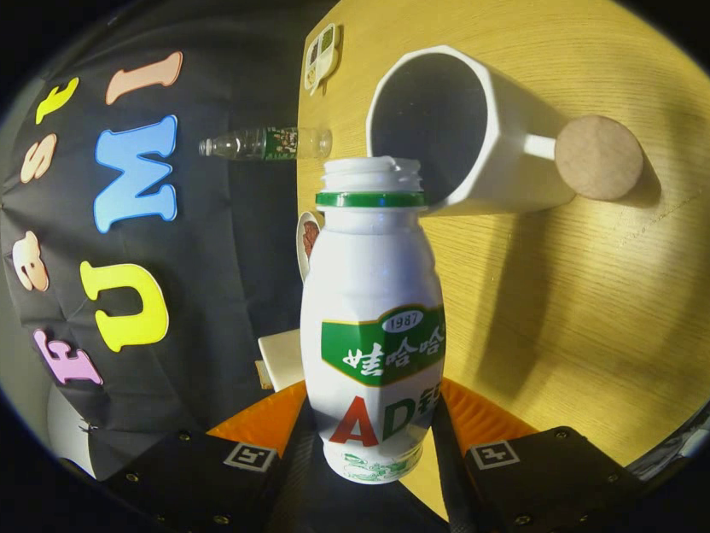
Pixel (274, 352) has a depth from the camera of 49 centimetres.
Pixel (372, 163) has a depth from the camera of 8 centimetres.
Pixel (213, 270) has a depth from the camera of 71 centimetres.
Pixel (179, 172) has a depth from the camera of 61 centimetres.
Pixel (389, 454) has a depth from the camera of 10 centimetres.
Pixel (288, 451) has a depth from the camera of 8 centimetres.
